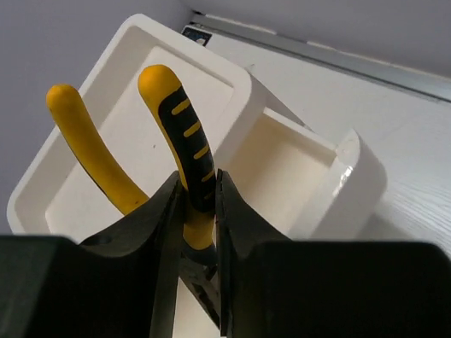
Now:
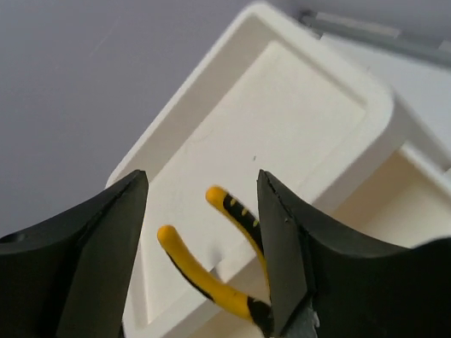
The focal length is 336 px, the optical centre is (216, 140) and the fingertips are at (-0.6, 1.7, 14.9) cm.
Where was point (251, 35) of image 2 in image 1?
[136, 42]
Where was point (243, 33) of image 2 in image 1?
[127, 41]
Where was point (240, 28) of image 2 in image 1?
[124, 36]
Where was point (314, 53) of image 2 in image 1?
[190, 54]
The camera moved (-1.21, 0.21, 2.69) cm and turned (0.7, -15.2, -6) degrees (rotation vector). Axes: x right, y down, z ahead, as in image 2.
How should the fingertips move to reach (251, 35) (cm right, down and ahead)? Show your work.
Match in image 1: (136, 42)
Lens distortion: small, but there's too little parallax to triangulate reliably
Estimated depth ~ 32.7 cm
Right of the camera = (x - centre x) * depth / focal length = (251 - 216) * 32.7 / 336 = 3.4 cm
Down from the camera = (y - centre y) * depth / focal length = (35 - 140) * 32.7 / 336 = -10.2 cm
Offset = (right, down, depth) - fingertips = (3.4, -10.2, 32.7) - (-0.6, 1.7, 14.9) = (4.0, -11.9, 17.8) cm
If I closed now, would that point be between the fingertips? no
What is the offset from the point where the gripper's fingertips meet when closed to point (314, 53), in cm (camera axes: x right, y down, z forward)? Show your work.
Match in image 1: (190, 54)
Lens distortion: small
Corrected for the turn = (190, 54) rotated by (-0.7, 15.2, 6) degrees = (289, 59)
Shift in x = 289 - 314 = -25 px
Pixels from centre = 289 - 216 = 73 px
Depth = (focal length * move right - pixels from centre * move ahead) / shift = (336 * (-1.21) - 73 * 2.69) / (-25) = (-406.56 - 196.37) / (-25) = -602.93 / (-25) = 24.1 cm
Right of the camera = (x - centre x) * depth / focal length = (314 - 216) * 24.1 / 336 = 7.0 cm
Down from the camera = (y - centre y) * depth / focal length = (53 - 140) * 24.1 / 336 = -6.2 cm
Offset = (right, down, depth) - fingertips = (7.0, -6.2, 24.1) - (-0.6, 1.7, 14.9) = (7.6, -7.9, 9.2) cm
If I closed now, would that point be between the fingertips? no
